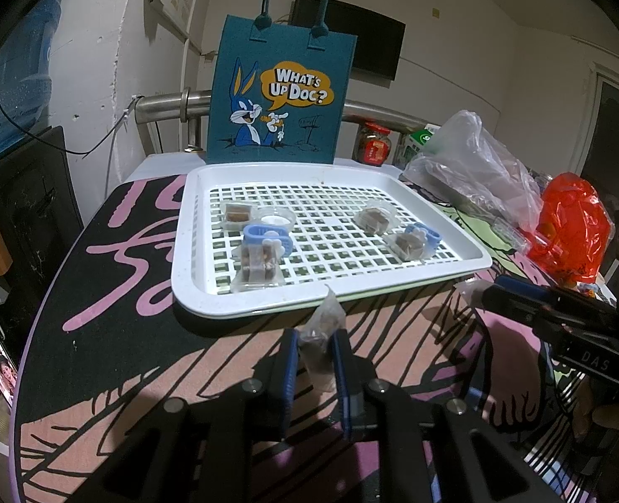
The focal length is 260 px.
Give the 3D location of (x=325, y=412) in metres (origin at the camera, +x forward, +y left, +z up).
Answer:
(0.126, -0.009, -0.092)

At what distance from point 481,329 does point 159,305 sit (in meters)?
0.281

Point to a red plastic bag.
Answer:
[570,225]

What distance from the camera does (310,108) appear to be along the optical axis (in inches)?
17.50

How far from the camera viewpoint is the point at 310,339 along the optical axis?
0.344 feet

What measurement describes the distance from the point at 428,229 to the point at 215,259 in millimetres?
230

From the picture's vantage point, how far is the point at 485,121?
1.825 metres

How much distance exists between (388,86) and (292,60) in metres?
1.498

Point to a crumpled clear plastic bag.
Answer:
(469, 171)

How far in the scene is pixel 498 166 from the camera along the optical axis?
1.297ft

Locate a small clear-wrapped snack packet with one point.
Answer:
(320, 326)

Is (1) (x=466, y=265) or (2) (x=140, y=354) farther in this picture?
(1) (x=466, y=265)

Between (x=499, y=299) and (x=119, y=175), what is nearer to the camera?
(x=499, y=299)

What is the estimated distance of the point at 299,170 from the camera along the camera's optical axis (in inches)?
14.10

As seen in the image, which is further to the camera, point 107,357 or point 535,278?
point 535,278

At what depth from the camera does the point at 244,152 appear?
0.454 m

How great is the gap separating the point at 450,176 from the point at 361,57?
136.6 centimetres

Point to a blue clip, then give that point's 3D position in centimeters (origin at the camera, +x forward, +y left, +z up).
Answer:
[261,234], at (21.2, 4.0, 1.5)

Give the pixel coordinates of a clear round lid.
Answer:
[275,216]

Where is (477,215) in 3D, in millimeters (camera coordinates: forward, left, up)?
(426, -331, 76)

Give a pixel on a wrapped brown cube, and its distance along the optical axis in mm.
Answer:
[237, 215], 231 mm

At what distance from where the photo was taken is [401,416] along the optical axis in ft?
0.196

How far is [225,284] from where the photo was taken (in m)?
0.186
